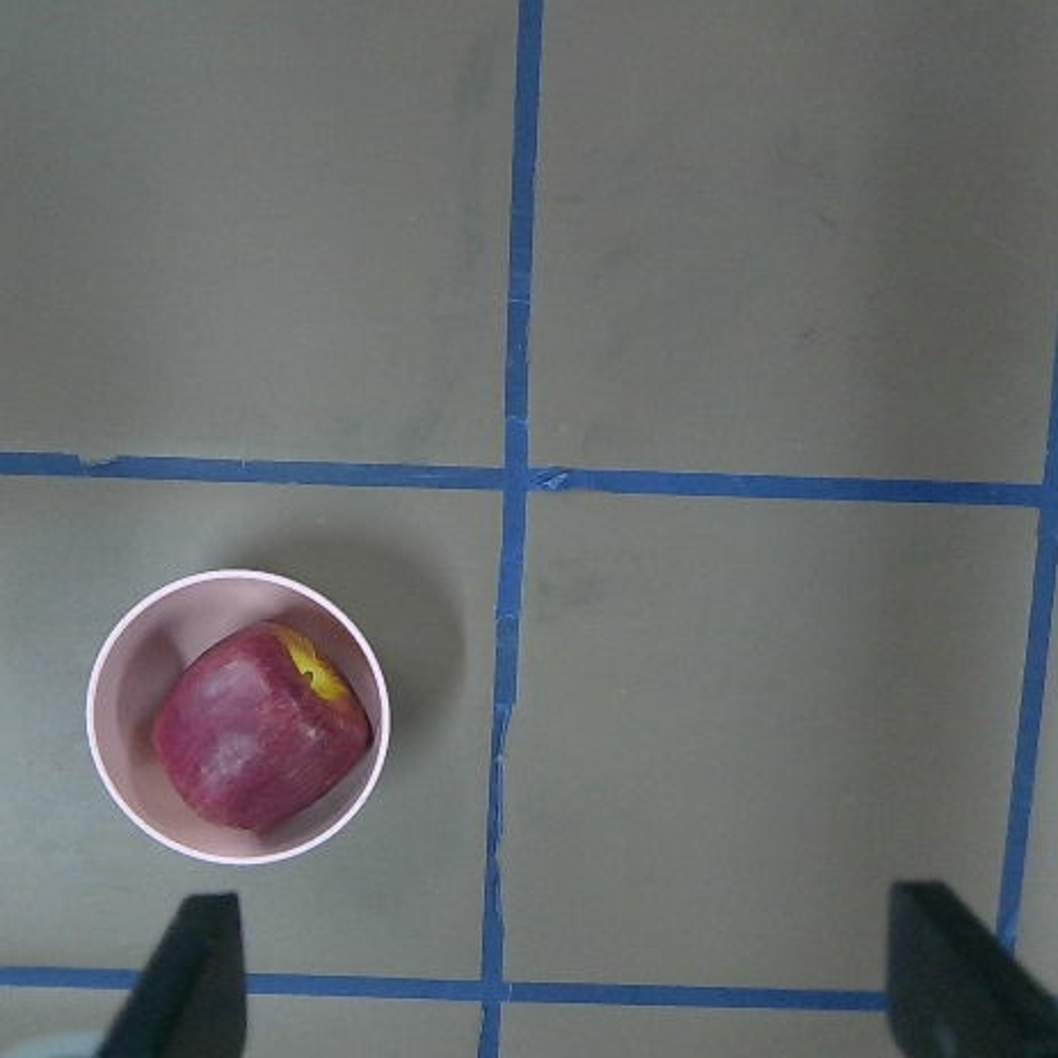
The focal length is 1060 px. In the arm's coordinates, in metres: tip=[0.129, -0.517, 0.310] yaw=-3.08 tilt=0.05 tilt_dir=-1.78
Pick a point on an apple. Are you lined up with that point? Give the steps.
Apple: pixel (263, 727)
Where the gripper would land: (504, 622)
Gap right in the picture ≈ -0.094 m
Gap up in the picture ≈ -0.028 m
Picture right, in the arm's axes = (cos(yaw), sin(yaw)) = (cos(-3.08), sin(-3.08)) = (-0.998, -0.062)
Picture up, in the arm's axes = (-sin(yaw), cos(yaw)) = (0.062, -0.998)
Move = gap right * picture right + gap up * picture up = -0.094 * (-0.998, -0.062) + (-0.028) * (0.062, -0.998) = (0.092, 0.034) m
Goal = tip + move = (0.129, -0.517) + (0.092, 0.034) = (0.221, -0.483) m
Length of the move = sqrt(0.092^2 + 0.034^2) = 0.098 m
Lined up (within 0.02 m)? 0.098 >= 0.02, so no
